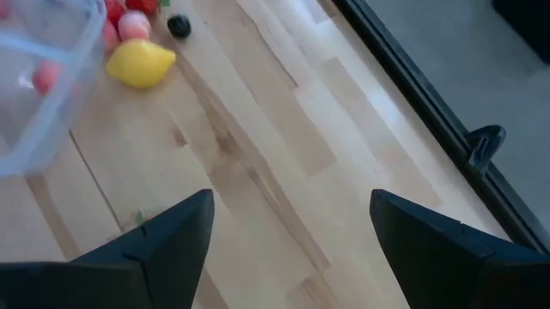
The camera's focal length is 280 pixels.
If the lemon gets towed away from the middle of the image, which side goes last, right or left?
=> right
Turning the image 90 degrees clockwise, in which half would the dark berry land, bottom or top?
=> top
Dragging the dark berry to the right in the image: toward the centre or away from the centre?
=> toward the centre
